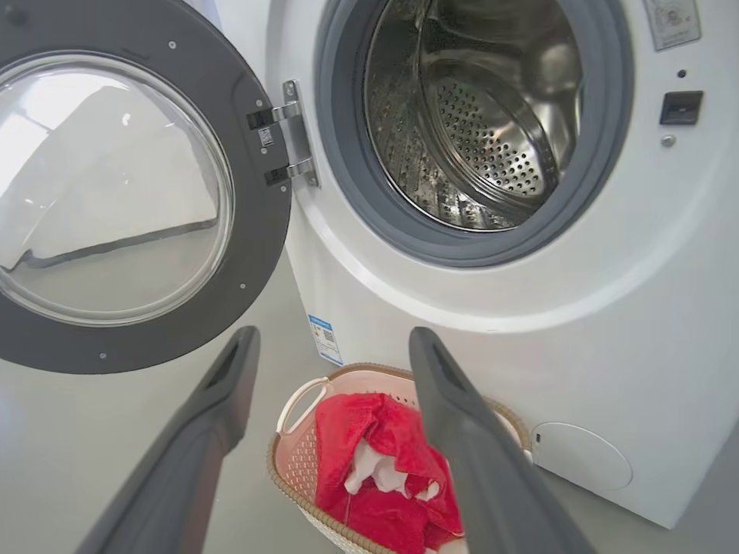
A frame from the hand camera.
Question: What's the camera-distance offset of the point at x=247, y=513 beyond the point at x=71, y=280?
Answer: 12.4 cm

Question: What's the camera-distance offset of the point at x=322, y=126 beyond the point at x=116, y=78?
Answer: 11.4 cm

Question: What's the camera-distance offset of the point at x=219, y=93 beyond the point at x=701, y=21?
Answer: 16.8 cm

